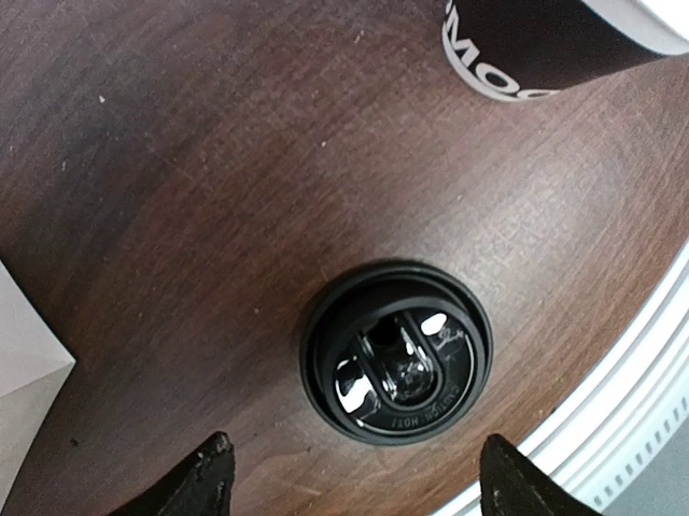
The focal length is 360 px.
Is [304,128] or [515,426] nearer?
[304,128]

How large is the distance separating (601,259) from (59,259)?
11.32 inches

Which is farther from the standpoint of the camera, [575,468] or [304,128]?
[575,468]

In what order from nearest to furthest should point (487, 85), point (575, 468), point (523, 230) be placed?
point (487, 85), point (523, 230), point (575, 468)

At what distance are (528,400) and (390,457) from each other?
0.262 ft

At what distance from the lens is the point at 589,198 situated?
160mm

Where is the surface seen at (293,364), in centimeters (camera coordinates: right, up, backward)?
(-2.8, -4.4, -16.0)

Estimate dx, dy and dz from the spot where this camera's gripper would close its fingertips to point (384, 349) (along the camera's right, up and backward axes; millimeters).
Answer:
(11, 20, -50)

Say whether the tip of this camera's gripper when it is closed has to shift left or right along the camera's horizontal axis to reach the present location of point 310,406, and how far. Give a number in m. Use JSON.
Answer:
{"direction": "left", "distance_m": 0.022}

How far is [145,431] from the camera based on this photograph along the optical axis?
16.0cm

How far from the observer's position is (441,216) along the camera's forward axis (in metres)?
0.156

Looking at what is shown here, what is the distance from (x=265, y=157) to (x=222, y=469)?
0.121 metres

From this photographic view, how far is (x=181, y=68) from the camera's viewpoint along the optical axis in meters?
0.139

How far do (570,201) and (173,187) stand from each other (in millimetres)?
191

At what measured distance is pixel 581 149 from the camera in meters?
0.157

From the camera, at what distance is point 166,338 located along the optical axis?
0.508 feet

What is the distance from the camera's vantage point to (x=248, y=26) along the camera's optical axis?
13.9 centimetres

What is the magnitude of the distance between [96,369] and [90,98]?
0.464 ft

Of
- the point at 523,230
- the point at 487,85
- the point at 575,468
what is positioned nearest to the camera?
the point at 487,85

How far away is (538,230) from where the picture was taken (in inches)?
6.32

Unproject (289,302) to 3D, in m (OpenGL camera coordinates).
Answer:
(-0.029, -0.015, -0.157)

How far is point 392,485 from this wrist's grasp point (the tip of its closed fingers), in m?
0.105

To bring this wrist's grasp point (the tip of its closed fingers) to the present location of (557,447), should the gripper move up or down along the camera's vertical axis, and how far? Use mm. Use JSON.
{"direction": "down", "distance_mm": 55}

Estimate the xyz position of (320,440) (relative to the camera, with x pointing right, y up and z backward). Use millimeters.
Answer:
(-17, -85, -166)

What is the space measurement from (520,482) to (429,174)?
125mm

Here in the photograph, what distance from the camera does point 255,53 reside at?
0.464 ft

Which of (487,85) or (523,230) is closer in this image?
(487,85)
